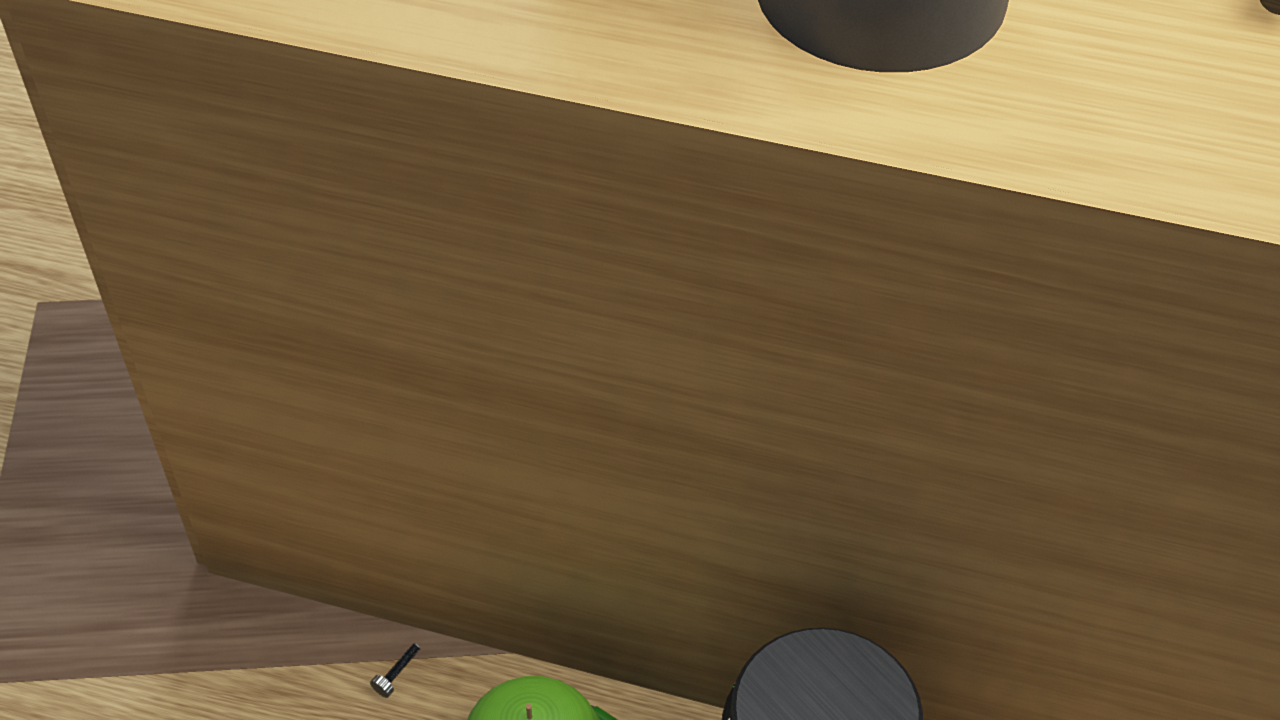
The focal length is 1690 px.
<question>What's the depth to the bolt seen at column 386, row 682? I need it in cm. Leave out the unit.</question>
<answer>82.8</answer>
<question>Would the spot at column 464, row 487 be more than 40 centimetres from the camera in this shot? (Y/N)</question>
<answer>Y</answer>
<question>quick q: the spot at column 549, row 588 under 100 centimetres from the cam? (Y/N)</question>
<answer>Y</answer>
